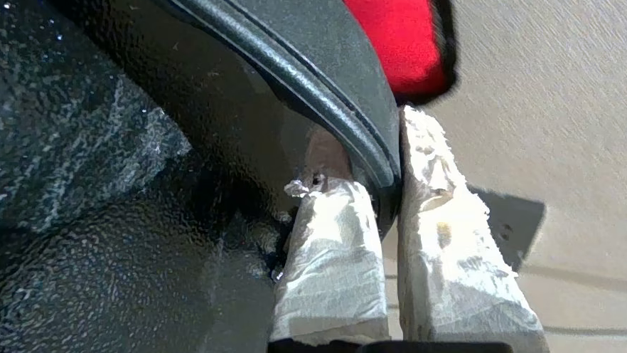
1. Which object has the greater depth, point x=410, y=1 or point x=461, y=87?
Point x=461, y=87.
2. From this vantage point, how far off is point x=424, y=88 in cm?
About 25.4 cm.
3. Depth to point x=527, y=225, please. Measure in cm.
About 34.1 cm.
